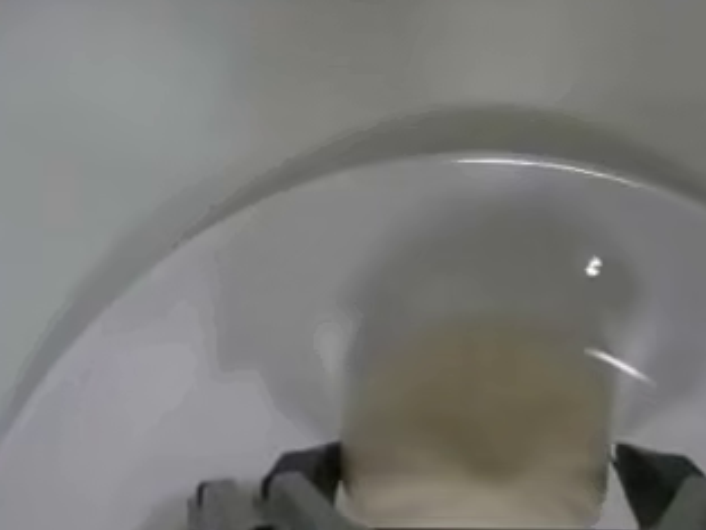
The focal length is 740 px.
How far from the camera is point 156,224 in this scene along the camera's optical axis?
25.7 cm

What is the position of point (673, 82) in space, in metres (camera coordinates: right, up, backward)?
(0.111, 0.063, -0.245)

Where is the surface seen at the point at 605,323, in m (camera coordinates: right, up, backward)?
(0.082, -0.019, -0.232)

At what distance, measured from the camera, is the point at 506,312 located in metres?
0.233

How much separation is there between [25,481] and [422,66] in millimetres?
180

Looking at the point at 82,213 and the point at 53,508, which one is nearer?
the point at 53,508

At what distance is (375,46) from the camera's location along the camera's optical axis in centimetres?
25.6

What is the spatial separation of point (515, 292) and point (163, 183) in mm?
123

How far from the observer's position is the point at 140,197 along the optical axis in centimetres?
25.9

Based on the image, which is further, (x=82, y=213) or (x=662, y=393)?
(x=82, y=213)

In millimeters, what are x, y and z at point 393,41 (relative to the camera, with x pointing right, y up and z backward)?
(15, 76, -255)

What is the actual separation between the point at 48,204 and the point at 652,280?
0.202 metres

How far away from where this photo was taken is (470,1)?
0.253 metres

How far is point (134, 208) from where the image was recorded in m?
0.259

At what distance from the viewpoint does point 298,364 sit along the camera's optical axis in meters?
0.236

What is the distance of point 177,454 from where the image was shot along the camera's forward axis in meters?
0.236

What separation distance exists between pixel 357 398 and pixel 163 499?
0.220 ft

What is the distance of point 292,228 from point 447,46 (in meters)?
0.084

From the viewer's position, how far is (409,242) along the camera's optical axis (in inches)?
9.12

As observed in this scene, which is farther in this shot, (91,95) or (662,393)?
(91,95)

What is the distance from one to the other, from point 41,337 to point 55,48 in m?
0.098
